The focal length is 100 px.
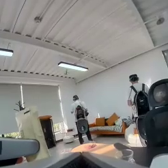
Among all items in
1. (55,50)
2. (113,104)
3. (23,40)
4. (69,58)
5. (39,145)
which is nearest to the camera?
(39,145)

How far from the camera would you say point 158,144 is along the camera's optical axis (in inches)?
21.75

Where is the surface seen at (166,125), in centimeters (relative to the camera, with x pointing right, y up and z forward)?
(59.7, -27.6, 57.3)

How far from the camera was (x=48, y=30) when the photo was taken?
2.152 m

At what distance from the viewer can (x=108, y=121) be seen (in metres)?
3.706

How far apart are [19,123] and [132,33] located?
10.541ft

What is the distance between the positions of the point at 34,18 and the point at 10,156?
232.6 centimetres

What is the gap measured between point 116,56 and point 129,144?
303.6cm

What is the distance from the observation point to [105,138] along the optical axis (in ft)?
10.731

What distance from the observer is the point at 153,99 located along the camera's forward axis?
0.631 m

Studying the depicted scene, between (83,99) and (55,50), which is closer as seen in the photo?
(55,50)

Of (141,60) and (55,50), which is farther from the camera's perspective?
(141,60)

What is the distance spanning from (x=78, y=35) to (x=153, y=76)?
2682 millimetres

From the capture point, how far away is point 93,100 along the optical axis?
4.673m

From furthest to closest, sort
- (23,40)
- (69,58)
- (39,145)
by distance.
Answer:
(69,58)
(23,40)
(39,145)

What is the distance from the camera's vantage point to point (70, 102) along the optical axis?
15.537ft

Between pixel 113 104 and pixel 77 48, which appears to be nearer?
pixel 77 48

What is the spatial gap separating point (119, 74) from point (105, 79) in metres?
0.672

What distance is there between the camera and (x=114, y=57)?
3851 millimetres

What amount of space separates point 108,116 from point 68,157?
4.291m

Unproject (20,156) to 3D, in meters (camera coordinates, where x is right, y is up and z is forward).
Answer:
(-0.095, -0.101, 0.113)

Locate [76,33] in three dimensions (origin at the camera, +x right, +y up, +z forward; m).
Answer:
(-0.173, 1.232, 2.468)

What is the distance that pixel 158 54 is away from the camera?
3.089m
